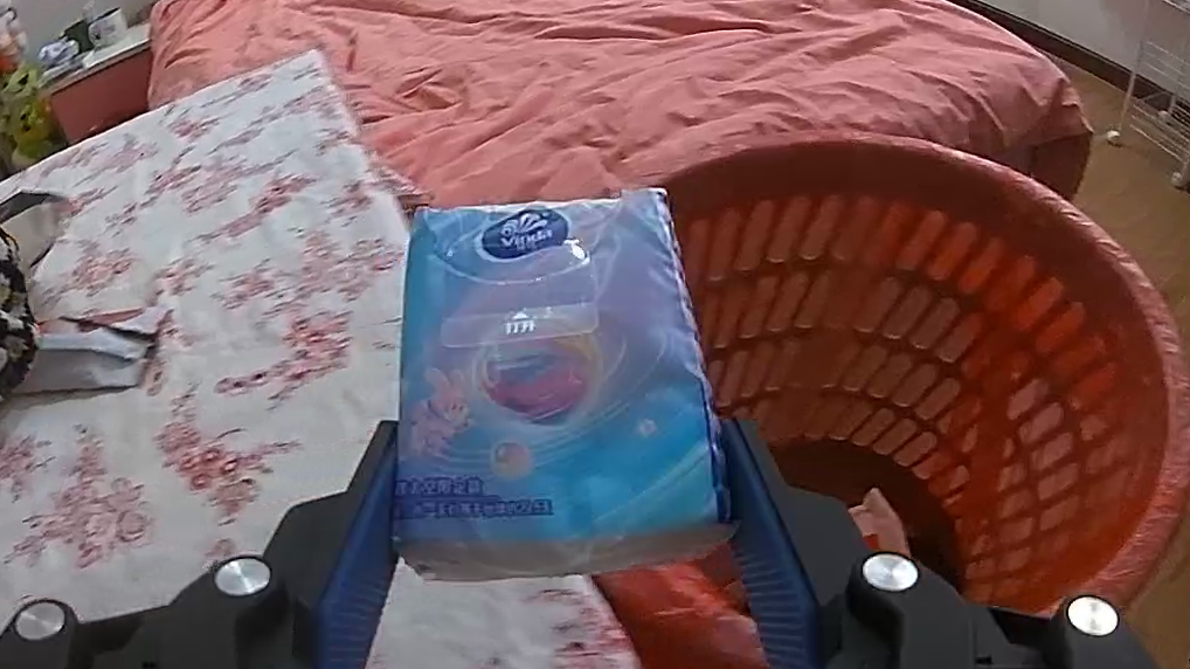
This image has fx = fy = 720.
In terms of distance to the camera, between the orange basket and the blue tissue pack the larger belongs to the orange basket.
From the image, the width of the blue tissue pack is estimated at 5.1 cm.
